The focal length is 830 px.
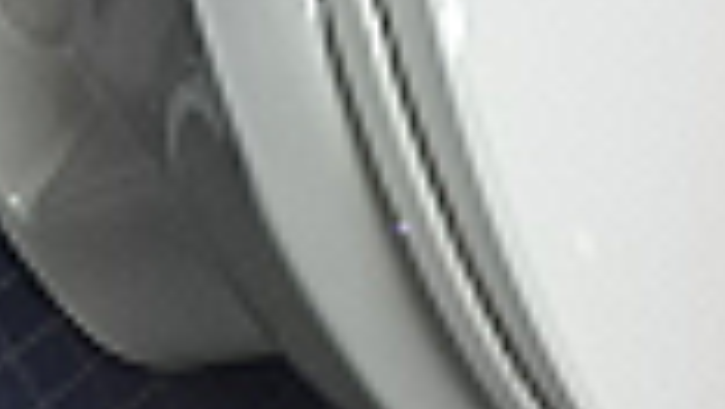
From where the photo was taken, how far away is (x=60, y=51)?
0.602 meters

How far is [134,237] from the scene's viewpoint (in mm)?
531

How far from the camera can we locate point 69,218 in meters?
0.546

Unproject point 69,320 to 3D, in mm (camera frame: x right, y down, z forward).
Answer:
(-232, 91, 633)

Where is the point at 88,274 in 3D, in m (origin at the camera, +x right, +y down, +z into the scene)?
(-0.197, 0.049, 0.579)

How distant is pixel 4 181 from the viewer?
0.566 meters

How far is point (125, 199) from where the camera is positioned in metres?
0.515

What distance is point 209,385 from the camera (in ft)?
2.425

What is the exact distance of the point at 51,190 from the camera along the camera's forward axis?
0.571 meters

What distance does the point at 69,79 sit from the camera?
24.11 inches

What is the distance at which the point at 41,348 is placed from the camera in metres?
0.616

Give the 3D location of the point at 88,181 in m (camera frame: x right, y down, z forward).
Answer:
(-0.183, -0.017, 0.541)
